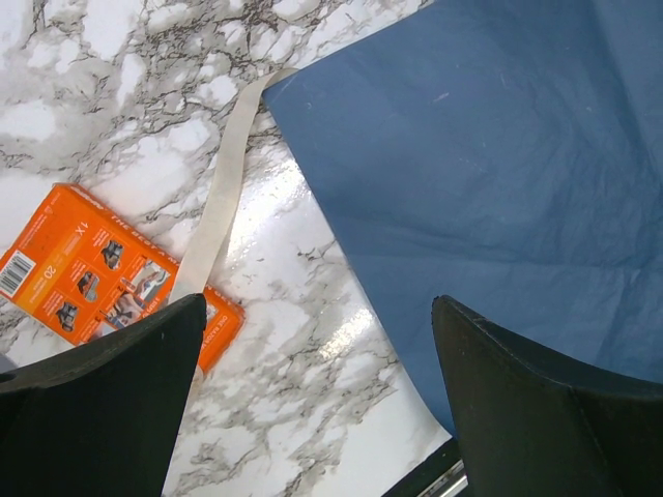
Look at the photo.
How far from the camera would you say the point at (497, 182) is (metres)? Just the number.
0.340
At what distance from the camera does the point at (244, 62) appear (metres)? Just the number.
0.320
distance from camera to the beige ribbon at pixel (223, 197) (metres)? Just the number.
0.333
Taking depth into account, what's the distance between the point at (440, 240) and the beige ribbon at pixel (223, 197) (metres)? Just the number.
0.186
What's the z-distance of the point at (294, 87) from the camera (metres)? Just the number.
0.321
What's the z-distance of the point at (154, 474) from the camera (metres)? Just the number.
0.108
Distance of the point at (29, 25) relative to the point at (294, 87) (metres)? Just the number.
0.209
Find the real distance, not the image one, between the point at (154, 474) and the point at (497, 182). I need it in metres. Just the number.
0.321
